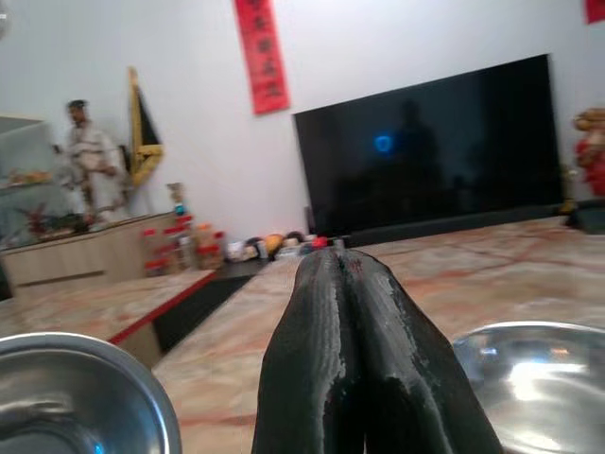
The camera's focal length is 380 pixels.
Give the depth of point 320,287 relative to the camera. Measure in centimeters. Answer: 7.6
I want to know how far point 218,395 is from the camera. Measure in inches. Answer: 17.3
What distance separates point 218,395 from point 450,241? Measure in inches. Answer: 26.4
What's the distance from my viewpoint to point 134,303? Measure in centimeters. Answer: 94.9
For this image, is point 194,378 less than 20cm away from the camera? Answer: No.
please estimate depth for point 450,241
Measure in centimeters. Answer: 91.3
